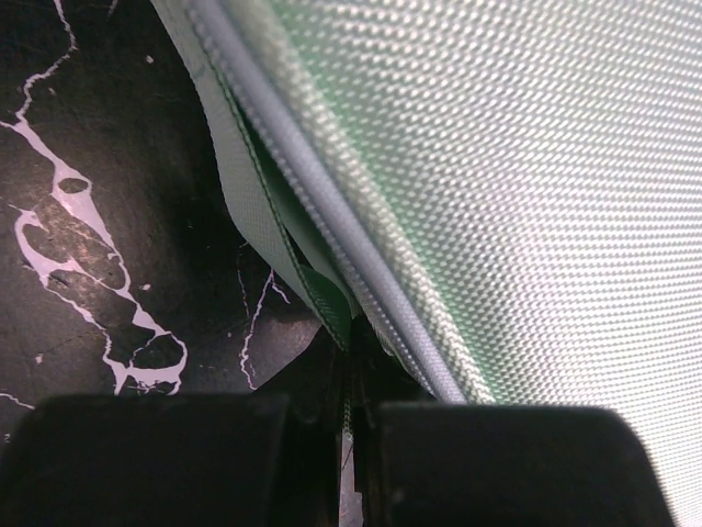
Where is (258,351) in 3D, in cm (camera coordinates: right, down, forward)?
(-3.6, 3.2, 16.4)

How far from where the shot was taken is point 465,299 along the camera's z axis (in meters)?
0.095

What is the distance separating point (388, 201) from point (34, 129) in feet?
0.347

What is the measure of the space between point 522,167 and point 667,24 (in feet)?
0.156

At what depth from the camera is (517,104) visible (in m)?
0.089

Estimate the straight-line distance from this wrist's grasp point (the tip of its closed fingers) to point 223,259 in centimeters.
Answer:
4.9

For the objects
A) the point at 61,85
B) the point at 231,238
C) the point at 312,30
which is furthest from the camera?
the point at 231,238

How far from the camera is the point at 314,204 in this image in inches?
3.22

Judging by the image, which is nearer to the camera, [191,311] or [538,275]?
[538,275]

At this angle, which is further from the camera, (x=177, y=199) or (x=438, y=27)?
(x=177, y=199)

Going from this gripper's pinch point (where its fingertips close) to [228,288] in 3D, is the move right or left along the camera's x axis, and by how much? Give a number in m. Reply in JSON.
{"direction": "left", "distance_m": 0.042}

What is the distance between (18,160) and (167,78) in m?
0.048

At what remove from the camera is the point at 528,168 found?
0.092m

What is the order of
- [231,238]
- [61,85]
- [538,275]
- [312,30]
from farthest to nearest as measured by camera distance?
1. [231,238]
2. [61,85]
3. [538,275]
4. [312,30]

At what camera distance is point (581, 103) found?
94mm

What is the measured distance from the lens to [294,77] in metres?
0.075

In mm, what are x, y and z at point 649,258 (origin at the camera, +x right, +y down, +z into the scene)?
(77, -2, 110)

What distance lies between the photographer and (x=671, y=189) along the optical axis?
107 millimetres

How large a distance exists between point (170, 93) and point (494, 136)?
0.098 metres

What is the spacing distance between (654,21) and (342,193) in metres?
0.081

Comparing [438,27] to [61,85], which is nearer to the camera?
[438,27]

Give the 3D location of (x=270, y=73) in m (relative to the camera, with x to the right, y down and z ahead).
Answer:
(-0.014, -0.034, 0.074)

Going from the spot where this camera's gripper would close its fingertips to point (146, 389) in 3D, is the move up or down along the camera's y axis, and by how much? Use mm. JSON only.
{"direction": "down", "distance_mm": 24}

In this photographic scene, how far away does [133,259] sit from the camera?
0.138 m

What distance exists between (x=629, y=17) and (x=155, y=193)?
13.4cm

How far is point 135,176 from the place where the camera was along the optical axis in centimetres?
13.2

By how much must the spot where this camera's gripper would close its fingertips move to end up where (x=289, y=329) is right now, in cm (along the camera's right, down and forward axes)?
(-2.3, 0.5, 1.8)
